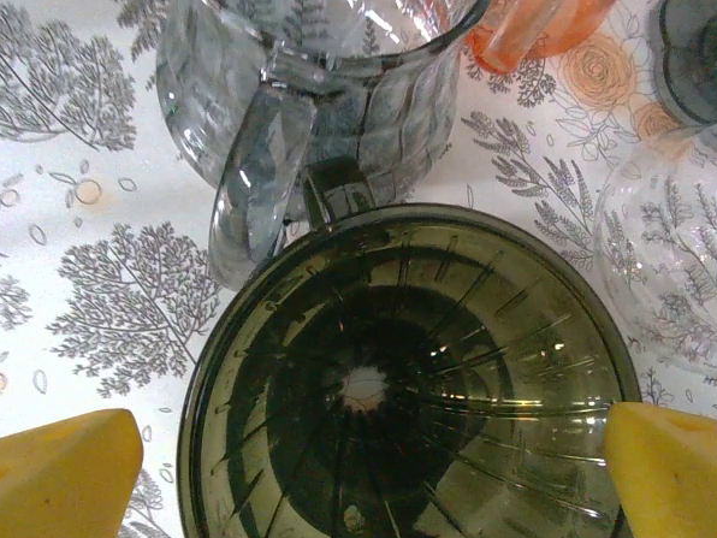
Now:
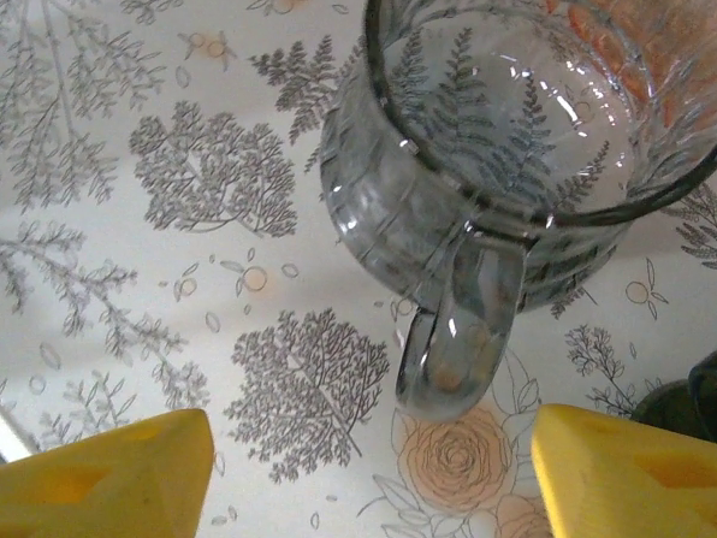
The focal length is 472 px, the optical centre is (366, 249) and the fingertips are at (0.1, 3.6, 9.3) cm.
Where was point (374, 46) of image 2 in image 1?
out of view
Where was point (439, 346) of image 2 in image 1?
[232, 195]
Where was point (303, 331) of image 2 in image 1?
[140, 245]
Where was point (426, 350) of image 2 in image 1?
[223, 203]
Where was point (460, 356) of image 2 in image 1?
[250, 205]
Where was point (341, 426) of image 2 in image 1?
[177, 338]
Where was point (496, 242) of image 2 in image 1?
[286, 96]
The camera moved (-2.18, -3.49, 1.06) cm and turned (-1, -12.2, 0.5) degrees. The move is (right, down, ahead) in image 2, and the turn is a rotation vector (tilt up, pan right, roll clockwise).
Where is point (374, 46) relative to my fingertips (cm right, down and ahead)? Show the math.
Match in image 1: out of view, so can't triangulate
Depth ≈ 8.9 cm
Right of the camera = (x - centre x) × depth / focal length = (374 - 366) × 8.9 / 472 = 0.2 cm
Down from the camera = (y - centre y) × depth / focal length = (46 - 249) × 8.9 / 472 = -3.8 cm
From the fingertips = (right, down, depth) - fingertips = (0.2, -3.8, 8.9) - (0.1, 3.6, 9.3) = (0.1, -7.4, -0.4) cm
Between the fingers? no
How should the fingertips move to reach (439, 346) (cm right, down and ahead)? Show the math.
Match in image 1: (232, 195)
Lens distortion: small
With the camera's turn undone = (232, 195) rotated by (1, 12.2, -0.5) degrees = (335, 189)
Disparity in y = 189 - 346 = -157 px
Pixels from centre = 189 - 249 = -60 px
Depth = (focal length × move down - pixels from centre × move ahead) / disparity = (472 × (-3.49) - (-60) × 1.06) / (-157) = (-1647.28 - (-63.6)) / (-157) = -1583.68 / (-157) = 10.1 cm
Right of the camera = (x - centre x) × depth / focal length = (439 - 366) × 10.1 / 472 = 1.6 cm
Down from the camera = (y - centre y) × depth / focal length = (346 - 249) × 10.1 / 472 = 2.1 cm
From the fingertips = (right, down, depth) - fingertips = (1.6, 2.1, 10.1) - (0.1, 3.6, 9.3) = (1.5, -1.5, 0.8) cm
Between the fingers? maybe
